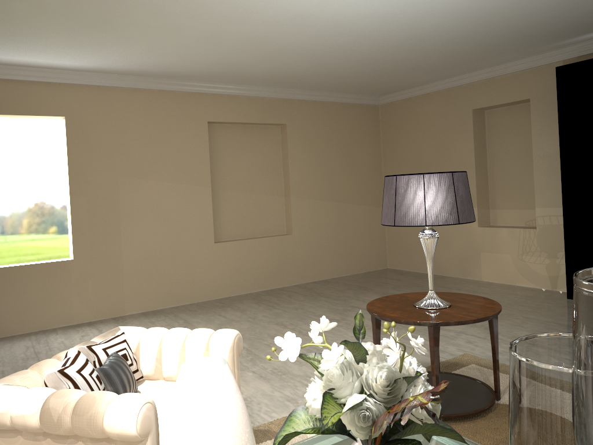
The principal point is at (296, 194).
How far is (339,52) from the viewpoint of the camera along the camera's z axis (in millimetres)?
4652

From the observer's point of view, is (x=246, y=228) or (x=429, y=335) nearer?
(x=429, y=335)

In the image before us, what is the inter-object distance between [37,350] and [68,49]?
94.4 inches

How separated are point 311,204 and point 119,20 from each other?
3429mm

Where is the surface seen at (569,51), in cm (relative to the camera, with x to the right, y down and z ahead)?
(258, -135, 484)

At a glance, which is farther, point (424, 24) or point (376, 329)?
point (424, 24)

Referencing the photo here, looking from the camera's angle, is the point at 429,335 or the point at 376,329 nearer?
the point at 429,335

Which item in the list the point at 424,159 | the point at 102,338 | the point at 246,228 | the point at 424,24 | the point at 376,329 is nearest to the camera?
the point at 102,338

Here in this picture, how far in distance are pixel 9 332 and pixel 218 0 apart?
11.2ft

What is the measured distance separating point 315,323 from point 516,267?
4696 mm

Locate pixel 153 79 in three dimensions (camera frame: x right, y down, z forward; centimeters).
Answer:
(-146, -118, 524)

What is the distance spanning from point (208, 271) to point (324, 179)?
1.89m

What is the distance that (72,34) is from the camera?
3768mm

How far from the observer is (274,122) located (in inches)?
239

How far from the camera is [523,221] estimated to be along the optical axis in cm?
560

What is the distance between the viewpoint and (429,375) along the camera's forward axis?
2.89 meters

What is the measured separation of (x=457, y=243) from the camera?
6074mm

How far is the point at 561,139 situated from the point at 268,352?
3270 mm

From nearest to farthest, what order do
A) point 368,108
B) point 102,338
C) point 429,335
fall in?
1. point 102,338
2. point 429,335
3. point 368,108

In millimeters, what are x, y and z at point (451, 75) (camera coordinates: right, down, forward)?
(1778, -1376, 5886)

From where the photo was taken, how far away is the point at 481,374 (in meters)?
2.98

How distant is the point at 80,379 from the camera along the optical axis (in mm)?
1758

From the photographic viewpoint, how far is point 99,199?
495 cm
